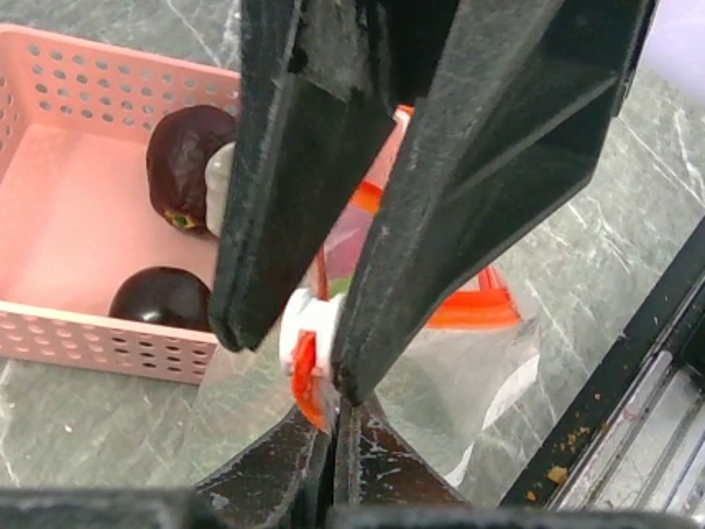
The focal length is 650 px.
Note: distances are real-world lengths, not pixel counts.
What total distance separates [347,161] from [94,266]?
0.355 meters

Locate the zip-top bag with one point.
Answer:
(459,386)

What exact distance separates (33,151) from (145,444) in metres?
0.241

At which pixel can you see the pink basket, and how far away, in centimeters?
(12, 155), 47.1 centimeters

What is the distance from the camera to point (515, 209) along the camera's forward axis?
0.419 ft

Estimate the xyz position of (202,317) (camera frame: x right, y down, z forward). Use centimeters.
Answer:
(-9.0, 3.3, 38.9)

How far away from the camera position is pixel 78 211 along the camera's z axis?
462 mm

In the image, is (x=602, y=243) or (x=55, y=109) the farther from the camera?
(x=602, y=243)

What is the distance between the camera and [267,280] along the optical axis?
0.115m

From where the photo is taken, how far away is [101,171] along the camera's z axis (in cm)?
48.6

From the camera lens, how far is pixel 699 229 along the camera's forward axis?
1.995 ft

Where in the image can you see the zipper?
[475,306]

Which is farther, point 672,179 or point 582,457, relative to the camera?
point 672,179

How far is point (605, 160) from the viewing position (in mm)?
626

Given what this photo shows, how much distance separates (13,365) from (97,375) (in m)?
0.049

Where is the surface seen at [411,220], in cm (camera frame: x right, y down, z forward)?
(0.9, -0.6, 9.6)

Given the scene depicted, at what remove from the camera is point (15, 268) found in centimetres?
42.8

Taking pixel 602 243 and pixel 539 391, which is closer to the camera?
pixel 539 391

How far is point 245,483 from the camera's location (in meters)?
0.077

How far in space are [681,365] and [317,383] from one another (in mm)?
484
